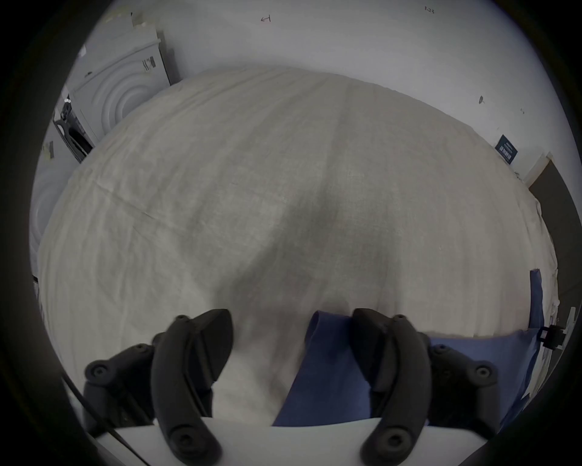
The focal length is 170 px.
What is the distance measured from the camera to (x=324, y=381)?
0.274 ft

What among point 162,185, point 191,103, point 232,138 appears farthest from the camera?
point 191,103

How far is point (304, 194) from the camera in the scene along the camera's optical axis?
0.491ft

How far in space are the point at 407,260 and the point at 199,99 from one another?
50.9 centimetres

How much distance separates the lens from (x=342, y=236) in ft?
0.433

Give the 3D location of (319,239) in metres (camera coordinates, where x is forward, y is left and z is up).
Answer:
(0.131, -0.021, -0.005)

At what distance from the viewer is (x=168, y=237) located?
0.131 meters

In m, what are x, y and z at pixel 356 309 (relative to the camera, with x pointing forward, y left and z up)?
(0.102, -0.043, -0.050)

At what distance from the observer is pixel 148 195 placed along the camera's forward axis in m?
0.155

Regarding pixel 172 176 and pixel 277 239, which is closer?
pixel 277 239

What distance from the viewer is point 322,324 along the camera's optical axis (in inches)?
3.89

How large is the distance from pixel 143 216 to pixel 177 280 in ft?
0.311

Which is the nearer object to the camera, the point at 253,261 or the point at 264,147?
the point at 253,261

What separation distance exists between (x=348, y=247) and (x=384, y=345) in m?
0.079

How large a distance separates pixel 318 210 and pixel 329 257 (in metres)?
0.042

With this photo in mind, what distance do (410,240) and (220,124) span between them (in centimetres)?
29.2

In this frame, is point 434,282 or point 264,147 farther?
point 264,147

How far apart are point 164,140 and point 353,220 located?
308 millimetres

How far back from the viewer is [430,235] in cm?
13.3

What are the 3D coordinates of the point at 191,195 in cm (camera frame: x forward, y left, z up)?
(15.1, 10.1, 3.9)

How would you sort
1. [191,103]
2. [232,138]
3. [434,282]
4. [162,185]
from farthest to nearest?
[191,103], [232,138], [162,185], [434,282]

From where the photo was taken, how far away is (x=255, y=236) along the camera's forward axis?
13.2 centimetres

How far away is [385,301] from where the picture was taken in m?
0.109
